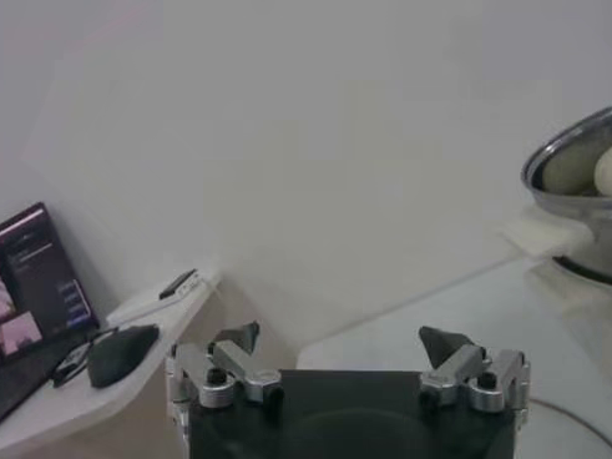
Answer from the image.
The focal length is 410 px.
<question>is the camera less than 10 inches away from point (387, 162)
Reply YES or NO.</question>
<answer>NO</answer>
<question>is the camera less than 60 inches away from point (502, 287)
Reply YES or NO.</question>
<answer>YES</answer>
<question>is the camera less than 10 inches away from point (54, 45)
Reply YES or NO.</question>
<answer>NO</answer>
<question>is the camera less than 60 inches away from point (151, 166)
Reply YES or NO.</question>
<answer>YES</answer>
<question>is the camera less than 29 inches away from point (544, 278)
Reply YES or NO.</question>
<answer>YES</answer>
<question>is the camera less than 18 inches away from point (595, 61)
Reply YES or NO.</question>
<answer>NO</answer>
